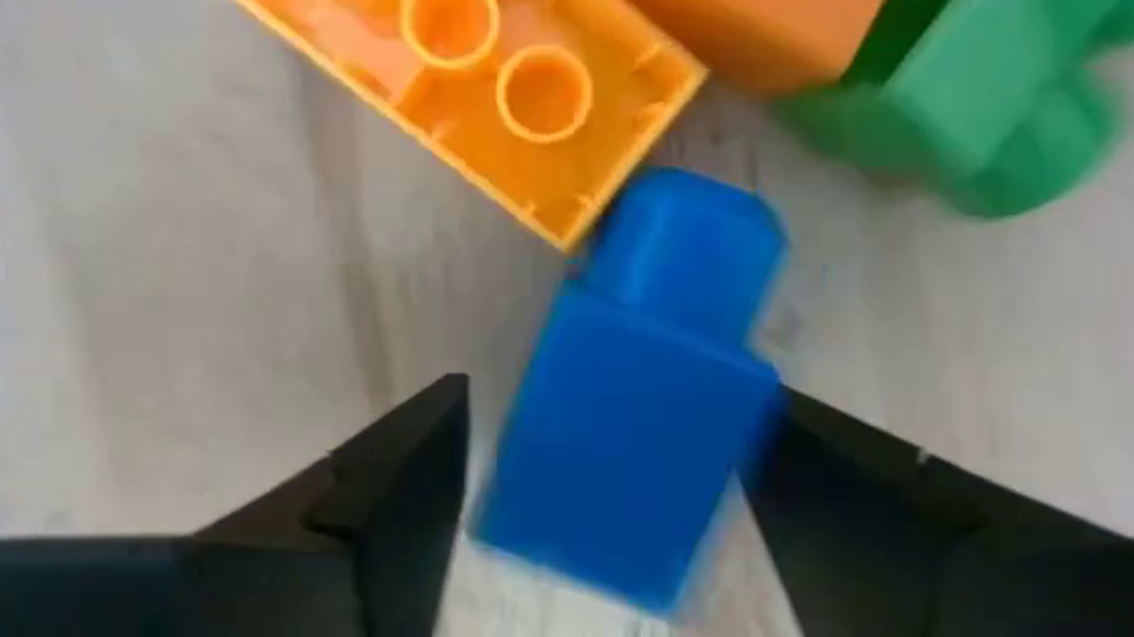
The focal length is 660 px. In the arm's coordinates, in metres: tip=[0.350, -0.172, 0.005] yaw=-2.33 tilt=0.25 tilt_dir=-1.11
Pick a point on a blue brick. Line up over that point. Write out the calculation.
Blue brick: pixel (631, 404)
Going straight down, the gripper lands at: (595, 393)
Gap right in the picture ≈ -0.001 m
Gap up in the picture ≈ 0.006 m
Picture right, in the arm's axes = (cos(yaw), sin(yaw)) = (cos(-2.33), sin(-2.33)) = (-0.688, -0.725)
Picture up, in the arm's axes = (-sin(yaw), cos(yaw)) = (0.725, -0.688)
Move = gap right × picture right + gap up × picture up = -0.001 × (-0.688, -0.725) + 0.006 × (0.725, -0.688) = (0.005, -0.003) m
Goal = tip + move = (0.350, -0.172) + (0.005, -0.003) = (0.355, -0.175) m
Length of the move = √(0.005² + (-0.003)²) = 0.006 m
Lined up already (within 0.02 m)? 0.006 < 0.02, so yes
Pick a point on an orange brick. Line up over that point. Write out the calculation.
Orange brick: pixel (451, 49)
Going straight down, the gripper lands at: (595, 393)
Gap right in the picture ≈ -0.022 m
Gap up in the picture ≈ 0.052 m
Picture right, in the arm's axes = (cos(yaw), sin(yaw)) = (cos(-2.33), sin(-2.33)) = (-0.688, -0.725)
Picture up, in the arm's axes = (-sin(yaw), cos(yaw)) = (0.725, -0.688)
Move = gap right × picture right + gap up × picture up = -0.022 × (-0.688, -0.725) + 0.052 × (0.725, -0.688) = (0.053, -0.020) m
Goal = tip + move = (0.350, -0.172) + (0.053, -0.020) = (0.403, -0.192) m
Length of the move = √(0.053² + (-0.020)²) = 0.057 m
Lined up already (within 0.02 m)? 0.057 ≥ 0.02, so no
